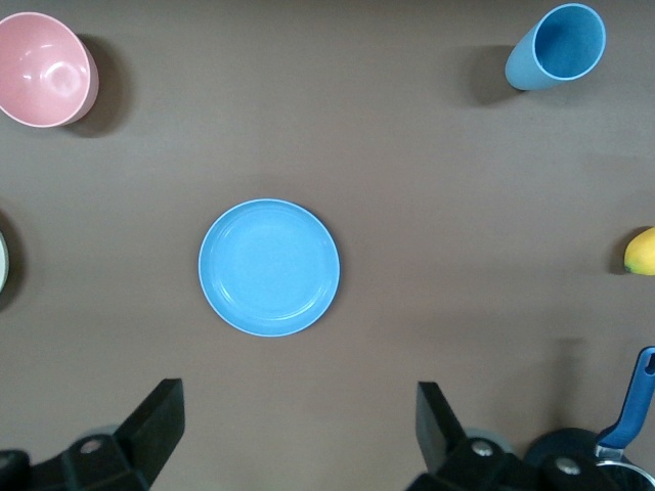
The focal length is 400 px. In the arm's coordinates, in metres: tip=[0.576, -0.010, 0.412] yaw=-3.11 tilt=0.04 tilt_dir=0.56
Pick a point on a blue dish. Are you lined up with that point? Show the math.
Blue dish: pixel (268, 268)
Where the gripper would land: (328, 251)
Offset right in the picture ≈ -0.087 m
Offset up in the picture ≈ -0.024 m
Picture right, in the arm's axes = (cos(yaw), sin(yaw)) = (cos(-3.11), sin(-3.11)) = (-1.000, -0.032)
Picture up, in the arm's axes = (-sin(yaw), cos(yaw)) = (0.032, -1.000)
Move = offset right × picture right + offset up × picture up = -0.087 × (-1.000, -0.032) + (-0.024) × (0.032, -1.000) = (0.086, 0.027) m
Goal = tip + move = (0.576, -0.010) + (0.086, 0.027) = (0.662, 0.017) m
Distance to move = √(0.086² + 0.027²) = 0.090 m
Lined up (within 0.02 m)? 0.090 ≥ 0.02, so no
